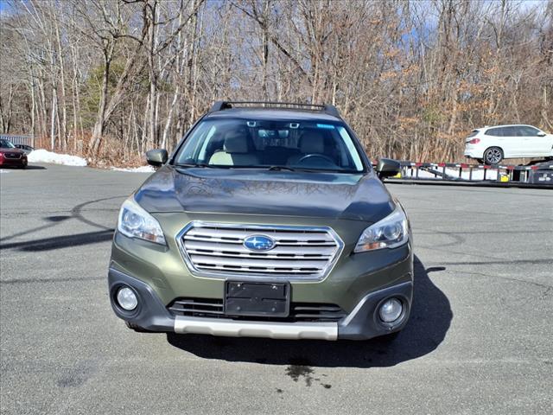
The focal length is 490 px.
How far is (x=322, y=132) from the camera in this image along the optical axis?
473 cm

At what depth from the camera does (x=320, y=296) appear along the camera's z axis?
9.27 feet

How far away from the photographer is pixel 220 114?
499cm

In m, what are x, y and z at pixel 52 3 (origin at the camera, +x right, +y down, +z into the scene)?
(-15.67, -14.28, 34.34)

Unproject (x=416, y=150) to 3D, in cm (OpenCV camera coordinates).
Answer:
(954, -393, 3359)

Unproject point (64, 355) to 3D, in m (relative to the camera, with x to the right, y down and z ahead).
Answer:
(-1.46, 1.02, 3.37)

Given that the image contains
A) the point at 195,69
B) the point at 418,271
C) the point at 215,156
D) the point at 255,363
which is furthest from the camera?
the point at 195,69

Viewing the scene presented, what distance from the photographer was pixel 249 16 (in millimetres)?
27297

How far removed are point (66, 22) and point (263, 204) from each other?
3483 centimetres

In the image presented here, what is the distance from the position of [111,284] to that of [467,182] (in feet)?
55.9

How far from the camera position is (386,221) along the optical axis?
3090 millimetres

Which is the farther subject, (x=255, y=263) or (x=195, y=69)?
(x=195, y=69)

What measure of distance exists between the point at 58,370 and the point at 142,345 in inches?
23.2

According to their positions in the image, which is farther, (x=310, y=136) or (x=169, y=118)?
(x=169, y=118)

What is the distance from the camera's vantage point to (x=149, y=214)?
3.04 m

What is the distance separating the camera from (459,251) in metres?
6.85

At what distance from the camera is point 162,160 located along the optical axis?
14.7 ft

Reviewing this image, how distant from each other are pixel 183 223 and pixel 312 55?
24286 mm

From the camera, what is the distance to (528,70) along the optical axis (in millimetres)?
32781

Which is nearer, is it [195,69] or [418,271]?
[418,271]

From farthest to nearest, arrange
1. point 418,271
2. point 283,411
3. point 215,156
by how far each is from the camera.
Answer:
point 418,271 > point 215,156 > point 283,411

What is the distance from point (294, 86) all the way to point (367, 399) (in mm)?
25228

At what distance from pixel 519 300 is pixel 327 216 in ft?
9.42
